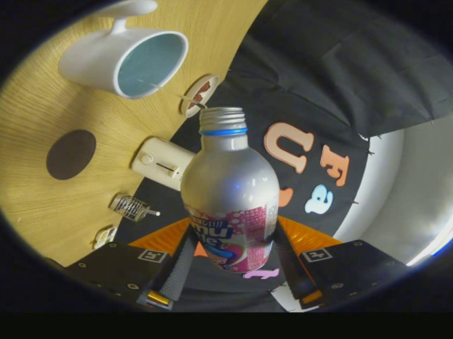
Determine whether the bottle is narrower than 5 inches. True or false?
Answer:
True.
